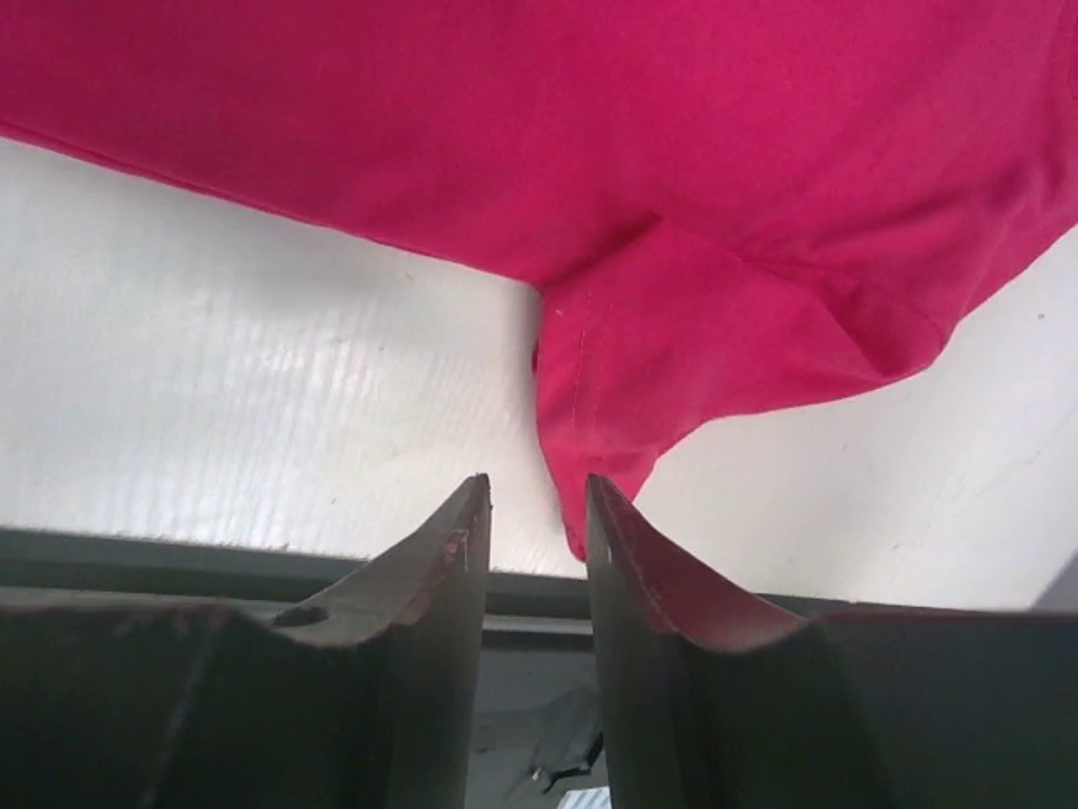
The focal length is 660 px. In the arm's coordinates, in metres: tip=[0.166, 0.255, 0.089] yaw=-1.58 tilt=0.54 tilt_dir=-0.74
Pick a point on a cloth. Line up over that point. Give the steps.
Cloth: pixel (758, 203)
Spot straight below the gripper: (450, 354)
Error right in the picture ~ 0.109 m
Error up in the picture ~ 0.040 m
Picture right, in the arm's axes = (cos(yaw), sin(yaw)) = (cos(-1.58), sin(-1.58)) = (-0.009, -1.000)
Picture up, in the arm's axes = (-sin(yaw), cos(yaw)) = (1.000, -0.009)
Move = error right * picture right + error up * picture up = 0.109 * (-0.009, -1.000) + 0.040 * (1.000, -0.009) = (0.039, -0.109) m
New position = tip + move = (0.166, 0.255) + (0.039, -0.109) = (0.205, 0.146) m
Distance to move = sqrt(0.039**2 + (-0.109)**2) = 0.116 m
Lined up before the move (within 0.02 m)? 0.116 >= 0.02, so no
